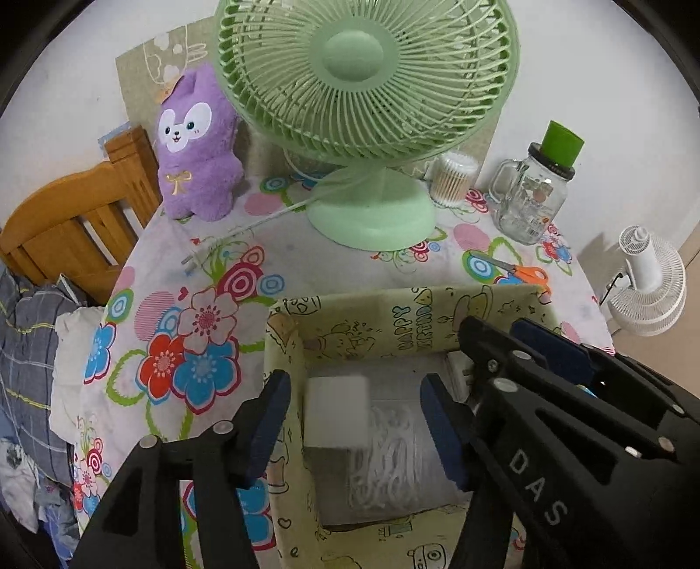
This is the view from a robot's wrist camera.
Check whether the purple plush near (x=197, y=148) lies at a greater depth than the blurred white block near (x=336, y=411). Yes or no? yes
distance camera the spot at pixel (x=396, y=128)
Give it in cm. 15.1 centimetres
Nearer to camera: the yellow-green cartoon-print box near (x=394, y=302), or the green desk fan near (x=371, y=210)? the yellow-green cartoon-print box
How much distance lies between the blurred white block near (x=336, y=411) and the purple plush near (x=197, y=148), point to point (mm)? 321 millimetres
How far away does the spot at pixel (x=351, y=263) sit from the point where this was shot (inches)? 11.5 inches
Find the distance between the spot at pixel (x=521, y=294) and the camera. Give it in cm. 16.9 centimetres
